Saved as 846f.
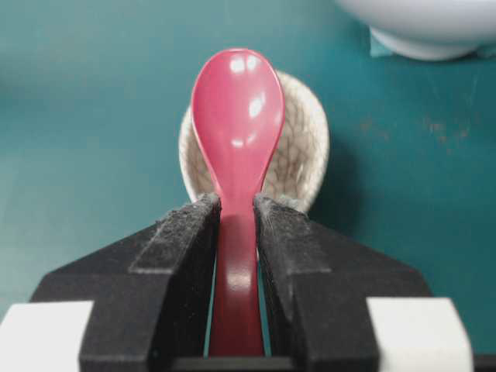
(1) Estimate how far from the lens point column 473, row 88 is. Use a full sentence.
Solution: The picture puts point column 473, row 88 at a depth of 24.2 cm.
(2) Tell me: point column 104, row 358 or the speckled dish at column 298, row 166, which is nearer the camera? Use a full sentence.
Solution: Comparing how far point column 104, row 358 and the speckled dish at column 298, row 166 are from the camera, the nearer is point column 104, row 358.
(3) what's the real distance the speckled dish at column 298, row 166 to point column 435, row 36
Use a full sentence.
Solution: The 3D distance between the speckled dish at column 298, row 166 and point column 435, row 36 comes to 7.7 cm.
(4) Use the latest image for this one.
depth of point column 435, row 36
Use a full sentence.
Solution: Point column 435, row 36 appears at a camera distance of 20.5 cm.
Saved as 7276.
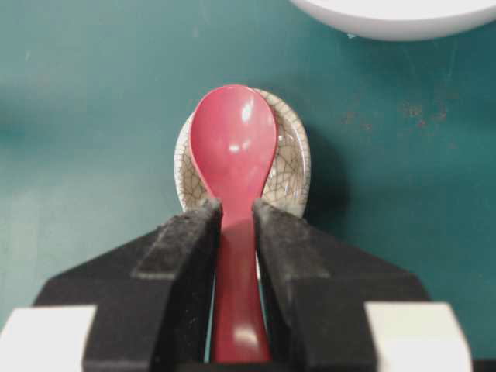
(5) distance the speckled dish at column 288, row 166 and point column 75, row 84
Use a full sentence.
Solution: In the real scene, the speckled dish at column 288, row 166 and point column 75, row 84 are separated by 14.6 cm, point to point.
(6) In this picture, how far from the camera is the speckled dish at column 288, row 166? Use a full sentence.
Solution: Along the camera's viewing axis, the speckled dish at column 288, row 166 is 22.9 cm out.
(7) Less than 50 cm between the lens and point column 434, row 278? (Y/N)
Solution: Y
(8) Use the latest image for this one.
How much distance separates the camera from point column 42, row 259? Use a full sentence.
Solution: From where the picture was taken, point column 42, row 259 is about 26.3 cm away.
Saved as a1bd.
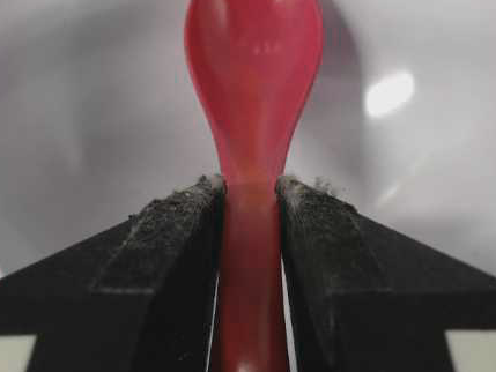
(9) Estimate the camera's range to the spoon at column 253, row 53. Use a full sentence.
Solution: The depth of the spoon at column 253, row 53 is 18.3 cm.
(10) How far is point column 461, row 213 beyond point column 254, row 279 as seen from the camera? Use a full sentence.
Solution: The depth of point column 461, row 213 exceeds that of point column 254, row 279 by 3.6 cm.
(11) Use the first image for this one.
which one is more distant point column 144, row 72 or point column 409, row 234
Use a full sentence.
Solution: Between point column 144, row 72 and point column 409, row 234, the more distant from the lens is point column 144, row 72.
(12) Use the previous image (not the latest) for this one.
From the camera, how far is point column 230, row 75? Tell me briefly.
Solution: Point column 230, row 75 sits 27.2 cm from the camera.
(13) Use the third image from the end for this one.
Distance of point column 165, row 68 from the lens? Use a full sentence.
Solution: As far as I can tell, point column 165, row 68 is 27.4 cm from the camera.
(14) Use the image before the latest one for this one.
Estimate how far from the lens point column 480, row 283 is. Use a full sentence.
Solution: The camera's distance to point column 480, row 283 comes out to 21.0 cm.
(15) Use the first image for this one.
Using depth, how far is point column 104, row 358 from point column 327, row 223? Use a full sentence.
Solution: Going straight from point column 104, row 358 to point column 327, row 223 covers 15.5 cm.
